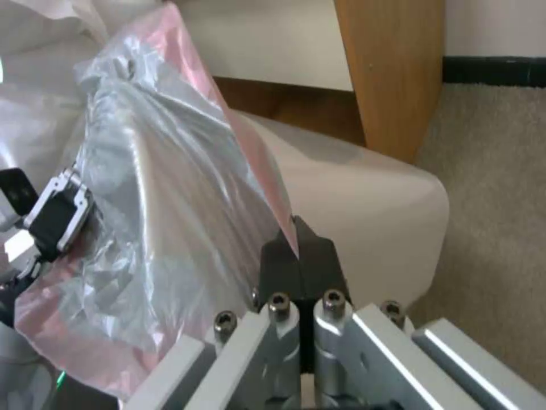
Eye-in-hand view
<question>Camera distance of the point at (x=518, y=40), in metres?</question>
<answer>0.574</answer>
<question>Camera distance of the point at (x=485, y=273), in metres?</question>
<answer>0.497</answer>
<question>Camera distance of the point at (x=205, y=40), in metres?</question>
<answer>0.531</answer>
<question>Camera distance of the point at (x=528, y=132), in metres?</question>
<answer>0.558</answer>
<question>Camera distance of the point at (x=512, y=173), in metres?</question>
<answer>0.541</answer>
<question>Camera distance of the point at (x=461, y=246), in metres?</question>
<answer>0.531</answer>
